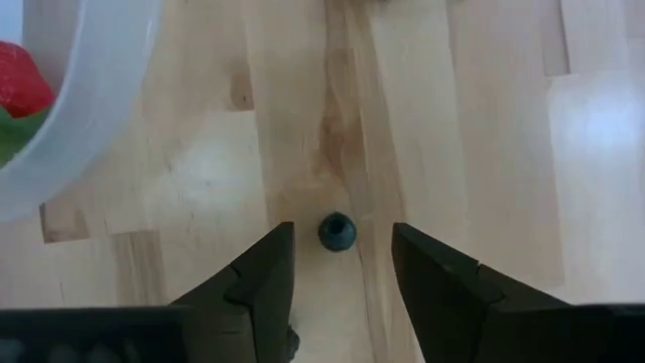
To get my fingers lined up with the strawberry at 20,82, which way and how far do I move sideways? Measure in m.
Left: 0.106 metres.
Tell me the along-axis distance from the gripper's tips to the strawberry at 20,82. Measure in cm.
1.2 centimetres.
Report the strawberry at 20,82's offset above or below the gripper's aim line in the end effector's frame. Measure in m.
Up: 0.049 metres.
